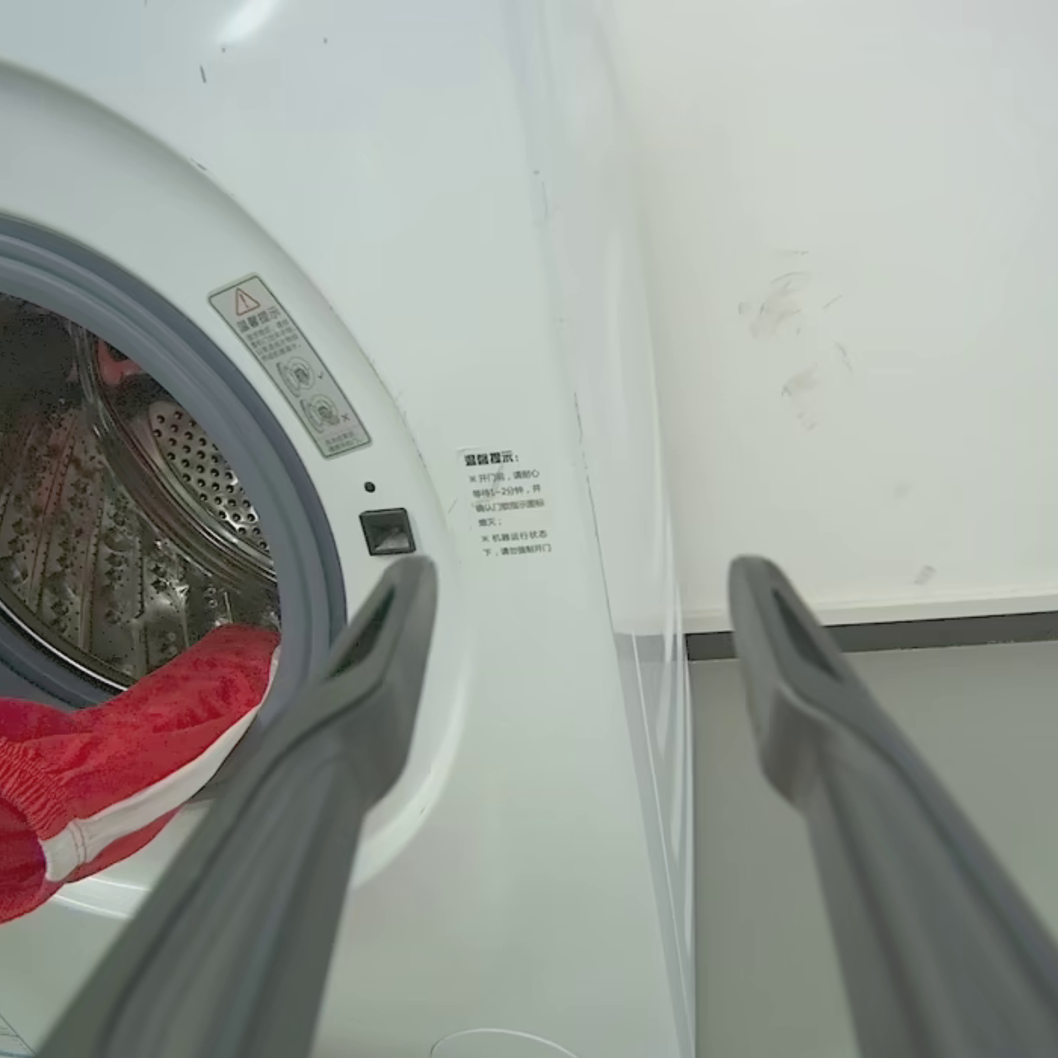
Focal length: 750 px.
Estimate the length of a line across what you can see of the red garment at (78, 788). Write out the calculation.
Physical span ≈ 8.0 cm
Opposite edges: (29, 702), (119, 861)
Span in the image = √((119 - 29)² + (861 - 702)²) = 183 px
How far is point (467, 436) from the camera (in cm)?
29.8
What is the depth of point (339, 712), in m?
0.081
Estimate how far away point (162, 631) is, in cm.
73.1
